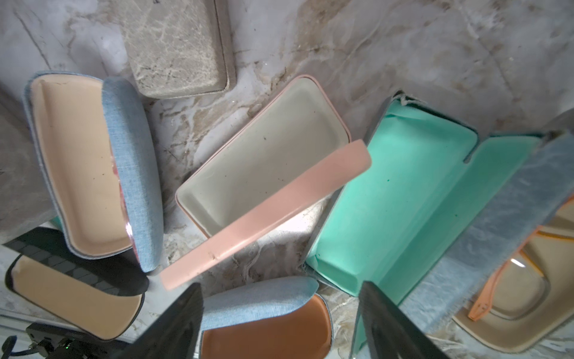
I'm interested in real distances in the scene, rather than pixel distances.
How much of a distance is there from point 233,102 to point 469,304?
25.0cm

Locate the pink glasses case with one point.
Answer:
[264,173]

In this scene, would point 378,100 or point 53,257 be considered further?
point 53,257

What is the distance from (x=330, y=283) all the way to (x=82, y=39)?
0.311 metres

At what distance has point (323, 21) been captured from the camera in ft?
0.474

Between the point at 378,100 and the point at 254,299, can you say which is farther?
the point at 254,299

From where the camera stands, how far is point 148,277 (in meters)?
0.260

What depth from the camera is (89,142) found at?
0.177 m

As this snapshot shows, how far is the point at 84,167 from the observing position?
17.9 cm

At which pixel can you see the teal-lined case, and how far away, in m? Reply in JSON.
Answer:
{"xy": [403, 198], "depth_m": 0.171}

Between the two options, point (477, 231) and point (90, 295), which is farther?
point (90, 295)

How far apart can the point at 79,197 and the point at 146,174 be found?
0.261 feet

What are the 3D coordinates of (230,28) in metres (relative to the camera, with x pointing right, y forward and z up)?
(-0.040, 0.155, 0.108)

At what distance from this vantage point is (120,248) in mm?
204

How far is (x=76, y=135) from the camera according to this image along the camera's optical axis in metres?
0.170

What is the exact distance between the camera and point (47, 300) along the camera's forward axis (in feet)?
0.744

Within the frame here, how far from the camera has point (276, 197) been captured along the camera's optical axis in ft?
0.362

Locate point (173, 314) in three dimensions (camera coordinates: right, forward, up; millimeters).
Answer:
(-40, 74, -46)

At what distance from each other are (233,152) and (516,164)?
18.0 centimetres
